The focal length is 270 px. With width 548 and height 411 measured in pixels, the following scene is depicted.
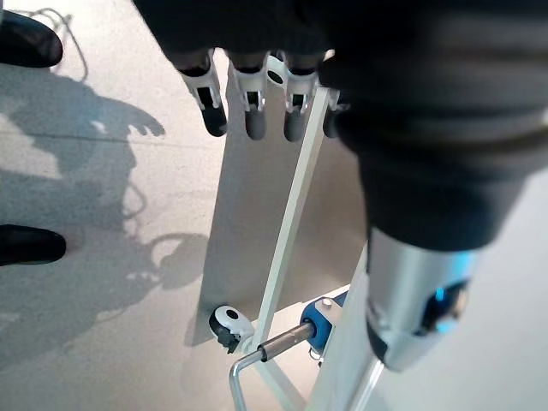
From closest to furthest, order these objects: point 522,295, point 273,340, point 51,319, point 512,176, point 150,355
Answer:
point 512,176 < point 522,295 < point 273,340 < point 51,319 < point 150,355

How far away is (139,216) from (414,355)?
23.99 inches

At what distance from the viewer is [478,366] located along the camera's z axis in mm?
198

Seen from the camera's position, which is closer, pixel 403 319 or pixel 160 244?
pixel 403 319

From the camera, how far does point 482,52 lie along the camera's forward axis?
0.042 metres

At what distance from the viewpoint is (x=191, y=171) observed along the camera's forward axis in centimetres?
60.4

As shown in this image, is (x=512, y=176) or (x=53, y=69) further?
(x=53, y=69)

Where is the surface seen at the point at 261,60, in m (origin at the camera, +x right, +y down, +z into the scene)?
(-0.010, -0.085, 0.142)

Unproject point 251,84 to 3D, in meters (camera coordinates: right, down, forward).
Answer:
(-0.017, -0.082, 0.161)

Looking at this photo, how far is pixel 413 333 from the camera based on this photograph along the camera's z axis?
0.234 feet

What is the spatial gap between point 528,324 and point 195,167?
0.588 m

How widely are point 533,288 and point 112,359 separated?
0.787 meters

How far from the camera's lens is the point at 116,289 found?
0.598 m

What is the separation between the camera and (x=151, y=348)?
0.691m

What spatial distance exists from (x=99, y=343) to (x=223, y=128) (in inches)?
26.24

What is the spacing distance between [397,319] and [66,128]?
1.968ft

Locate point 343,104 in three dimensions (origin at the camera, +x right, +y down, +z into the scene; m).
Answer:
(0.015, -0.027, 0.063)

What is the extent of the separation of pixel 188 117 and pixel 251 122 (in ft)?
1.414

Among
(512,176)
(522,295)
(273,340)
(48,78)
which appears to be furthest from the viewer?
(48,78)

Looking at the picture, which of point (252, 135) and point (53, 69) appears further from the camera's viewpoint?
point (53, 69)

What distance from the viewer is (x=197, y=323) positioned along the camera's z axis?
753 mm

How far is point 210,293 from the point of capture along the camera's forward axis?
74.6 cm

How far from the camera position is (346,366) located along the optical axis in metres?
0.291
